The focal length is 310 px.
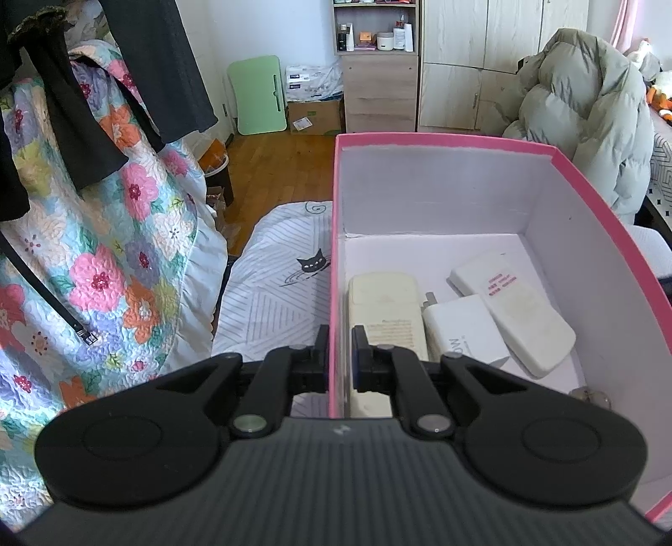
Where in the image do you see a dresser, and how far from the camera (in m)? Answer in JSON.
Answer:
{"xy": [378, 92], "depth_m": 1.700}

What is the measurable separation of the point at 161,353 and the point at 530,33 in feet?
7.757

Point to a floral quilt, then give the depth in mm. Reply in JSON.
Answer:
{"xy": [104, 251], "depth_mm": 550}

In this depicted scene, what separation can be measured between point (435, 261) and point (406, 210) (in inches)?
2.11

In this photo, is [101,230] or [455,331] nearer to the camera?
[455,331]

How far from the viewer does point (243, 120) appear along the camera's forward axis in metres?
2.148

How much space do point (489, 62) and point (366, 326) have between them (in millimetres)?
1936

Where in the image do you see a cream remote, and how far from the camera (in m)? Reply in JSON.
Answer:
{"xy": [384, 307], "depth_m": 0.231}

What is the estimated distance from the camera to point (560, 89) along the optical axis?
2.178ft

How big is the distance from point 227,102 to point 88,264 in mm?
1960

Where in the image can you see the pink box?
(338, 235)

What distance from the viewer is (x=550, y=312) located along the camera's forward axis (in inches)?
8.33

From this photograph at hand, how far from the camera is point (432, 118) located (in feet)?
5.833

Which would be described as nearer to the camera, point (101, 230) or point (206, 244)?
point (101, 230)

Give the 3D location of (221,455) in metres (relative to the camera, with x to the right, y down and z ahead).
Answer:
(-0.023, 0.038, 0.050)

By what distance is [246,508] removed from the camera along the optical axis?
0.038m

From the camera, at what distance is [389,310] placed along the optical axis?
0.228 meters

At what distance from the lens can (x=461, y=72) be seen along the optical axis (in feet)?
4.981

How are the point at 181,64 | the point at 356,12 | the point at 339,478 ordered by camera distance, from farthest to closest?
the point at 356,12 → the point at 181,64 → the point at 339,478

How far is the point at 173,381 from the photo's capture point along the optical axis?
72mm

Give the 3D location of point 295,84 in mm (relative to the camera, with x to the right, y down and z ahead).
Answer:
(-279, -1128, 1765)

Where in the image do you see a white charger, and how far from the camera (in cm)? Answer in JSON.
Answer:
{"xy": [458, 332], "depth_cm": 20.3}

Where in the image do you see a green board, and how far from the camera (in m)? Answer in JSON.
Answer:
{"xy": [260, 96], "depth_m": 2.006}
